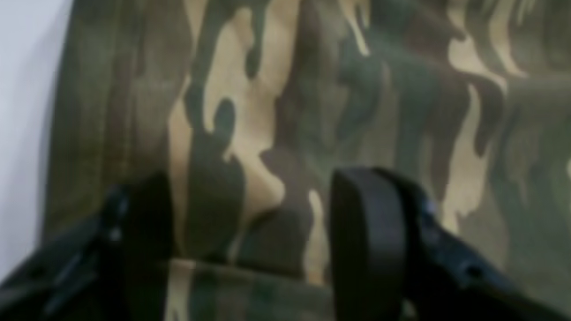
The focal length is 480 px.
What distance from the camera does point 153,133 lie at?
13.8cm

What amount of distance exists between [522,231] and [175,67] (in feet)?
0.44

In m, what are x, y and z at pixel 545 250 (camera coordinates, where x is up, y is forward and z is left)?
(-0.033, 0.177, -0.095)

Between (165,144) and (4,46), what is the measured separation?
49 mm

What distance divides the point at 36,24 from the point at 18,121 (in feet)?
0.09

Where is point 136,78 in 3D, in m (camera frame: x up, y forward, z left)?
(0.023, 0.141, 0.043)

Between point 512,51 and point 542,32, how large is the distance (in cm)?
1.6

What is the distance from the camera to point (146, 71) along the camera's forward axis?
14.3 centimetres

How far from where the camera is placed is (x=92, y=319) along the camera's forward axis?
82 millimetres

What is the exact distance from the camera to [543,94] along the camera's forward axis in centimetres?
18.4

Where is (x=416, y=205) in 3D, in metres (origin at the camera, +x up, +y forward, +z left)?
(-0.009, 0.092, -0.025)

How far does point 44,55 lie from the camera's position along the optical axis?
133 millimetres

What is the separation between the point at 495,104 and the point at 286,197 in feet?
0.28

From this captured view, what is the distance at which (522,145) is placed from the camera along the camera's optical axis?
18.1cm

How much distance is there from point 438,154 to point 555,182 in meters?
0.05

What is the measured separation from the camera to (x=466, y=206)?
0.559ft

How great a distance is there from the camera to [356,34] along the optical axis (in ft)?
0.55

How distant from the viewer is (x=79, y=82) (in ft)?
0.44
